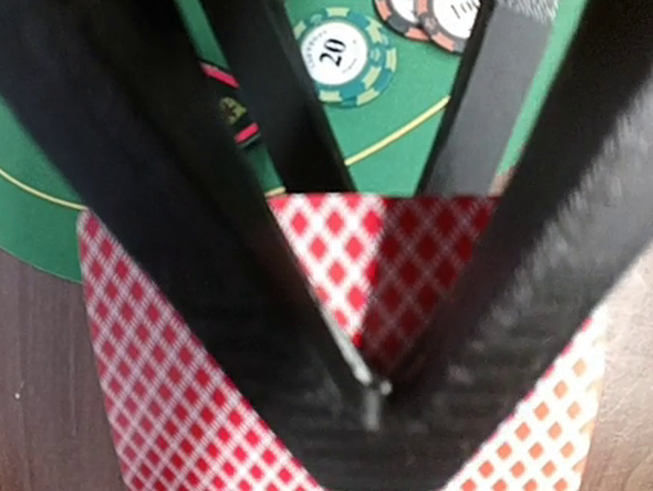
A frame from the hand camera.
Question: What's the z-distance of pixel (297,17) from the camera (centimeters)?
Answer: 20 cm

Question: camera to pixel (147,444) distance pls
(in centimeters)
Answer: 6 cm

Question: Camera distance of pixel (617,334) (centimeters)?
Answer: 19 cm

Question: Which one's further back, pixel (271,485) or pixel (292,14)?
Answer: Pixel (292,14)

Question: Can you tell how far pixel (387,409) is from the camera (centimeters)?
Answer: 4 cm

Question: How far is pixel (113,490) from where the picture was taken (centimeters)?
Answer: 24 cm

Question: What's the spatial distance between pixel (292,14) and pixel (387,409) (centimeters)?
Answer: 20 cm

Question: So how far is pixel (113,490) from pixel (297,17) (centimeters)?
Answer: 25 cm

